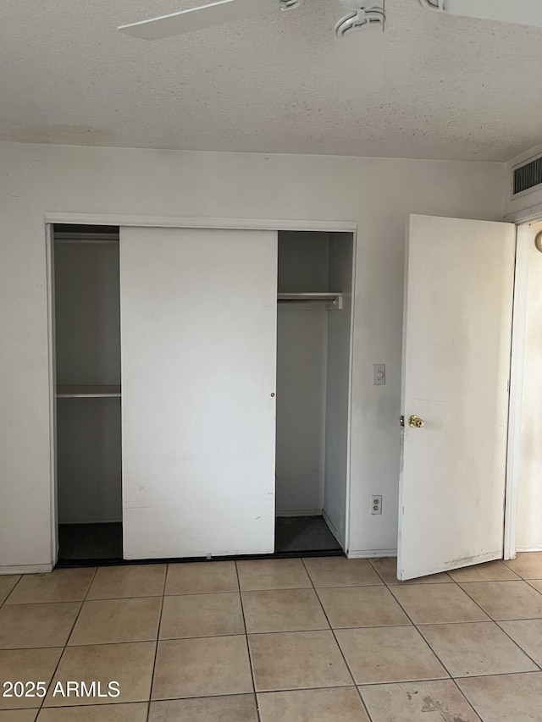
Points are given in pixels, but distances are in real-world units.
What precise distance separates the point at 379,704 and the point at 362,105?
8.35 ft

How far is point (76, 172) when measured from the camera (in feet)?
10.7

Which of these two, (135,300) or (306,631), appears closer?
(306,631)

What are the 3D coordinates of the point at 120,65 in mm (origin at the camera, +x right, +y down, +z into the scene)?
(-586, -1151, 2232)

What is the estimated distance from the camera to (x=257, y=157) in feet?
11.1

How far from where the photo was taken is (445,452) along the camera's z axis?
3295 mm

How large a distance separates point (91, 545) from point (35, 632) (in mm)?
1031

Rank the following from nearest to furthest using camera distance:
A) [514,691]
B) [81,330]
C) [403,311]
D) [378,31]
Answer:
1. [378,31]
2. [514,691]
3. [403,311]
4. [81,330]

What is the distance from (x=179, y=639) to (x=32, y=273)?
210cm

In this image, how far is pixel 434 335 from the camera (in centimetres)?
321

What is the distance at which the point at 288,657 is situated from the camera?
2.54 m

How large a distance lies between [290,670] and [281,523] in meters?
1.75

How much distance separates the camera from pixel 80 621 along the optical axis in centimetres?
282

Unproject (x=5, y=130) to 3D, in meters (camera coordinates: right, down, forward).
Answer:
(-1.39, -1.21, 3.00)

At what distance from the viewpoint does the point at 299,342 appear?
4242mm

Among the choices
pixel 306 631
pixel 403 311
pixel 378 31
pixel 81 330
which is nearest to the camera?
pixel 378 31

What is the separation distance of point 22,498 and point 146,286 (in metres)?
1.43

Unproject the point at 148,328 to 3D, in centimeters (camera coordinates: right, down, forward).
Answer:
(-73, -19, 343)

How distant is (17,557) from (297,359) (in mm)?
2233

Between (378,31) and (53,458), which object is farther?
(53,458)

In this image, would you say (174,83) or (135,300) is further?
(135,300)

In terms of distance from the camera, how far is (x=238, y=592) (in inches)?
124

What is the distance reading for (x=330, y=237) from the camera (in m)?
4.20
